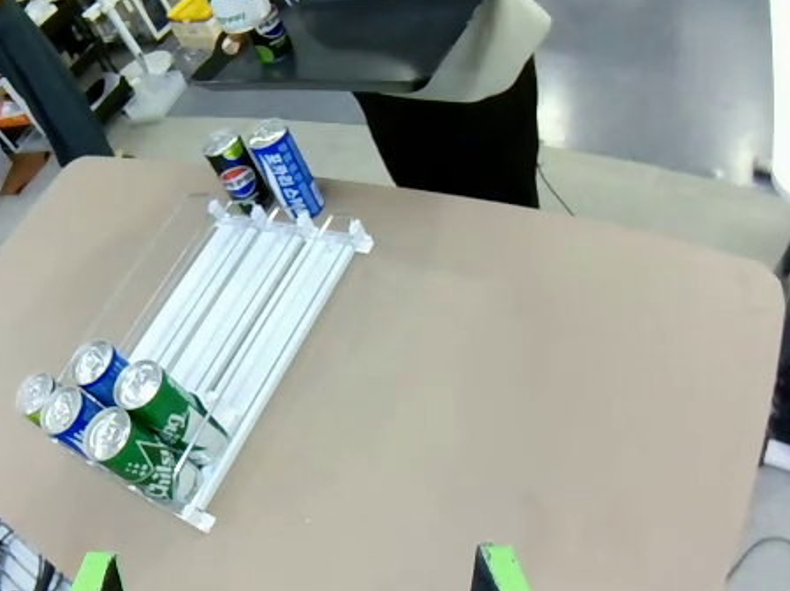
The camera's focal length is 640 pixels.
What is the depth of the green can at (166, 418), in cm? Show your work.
Real span ≈ 4.7 cm
Edges: (155, 432), (188, 393)
Span in the image = sqrt((188 - 155)^2 + (432 - 393)^2) = 51 px
Distance from the camera = focal length * real span / span in the image = 640 * 4.7 / 51 = 59.0 cm
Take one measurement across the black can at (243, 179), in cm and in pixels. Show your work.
Real span ≈ 11.3 cm
Edges: (214, 133), (259, 205)
Span in the image = sqrt((259 - 214)^2 + (205 - 133)^2) = 85 px
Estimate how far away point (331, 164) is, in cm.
225.4
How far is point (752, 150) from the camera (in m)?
1.63
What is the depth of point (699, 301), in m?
0.55
